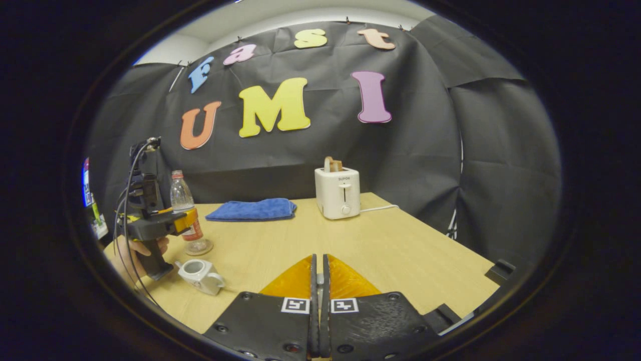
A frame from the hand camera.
Relative to the camera, the point at column 197, row 118 sits at a depth of 0.690 meters.
In camera coordinates, the point at column 291, row 194 has a depth of 0.772 meters.
The distance from the point at column 197, row 118 to the point at column 432, row 87 is 1.321 meters.
Measured from the camera, the point at column 265, row 160 is 0.725 meters away.
The range from the camera to the point at column 297, row 191 is 0.767 meters.
